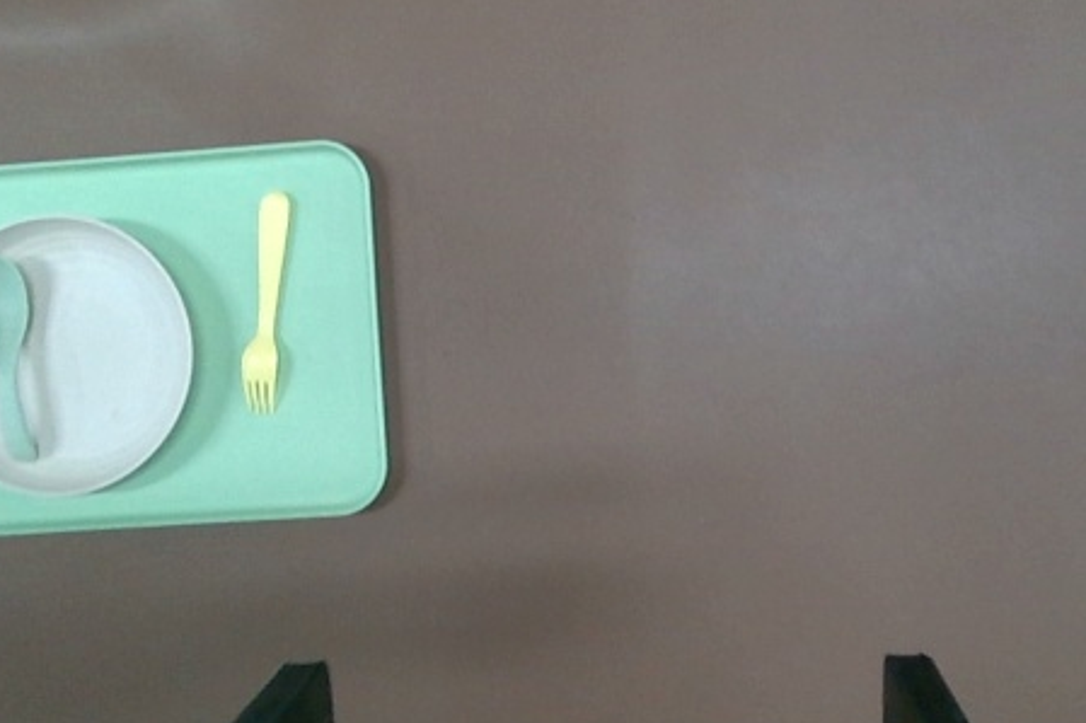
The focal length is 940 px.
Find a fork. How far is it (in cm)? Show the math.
Pixel: (267, 298)
Edge pixels: (256, 412), (274, 192)
Span in the image = sqrt((274 - 256)**2 + (412 - 192)**2) = 221 px
Actual span ~ 15.7 cm
Depth = focal length * actual span / span in the image = 940 * 15.7 / 221 = 66.8 cm
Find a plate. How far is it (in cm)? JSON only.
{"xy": [117, 354], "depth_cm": 66.4}
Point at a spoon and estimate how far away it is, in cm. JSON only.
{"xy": [6, 354], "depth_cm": 65.1}
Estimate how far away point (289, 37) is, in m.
0.671
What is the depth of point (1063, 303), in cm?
64.7
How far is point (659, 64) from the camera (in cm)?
66.1
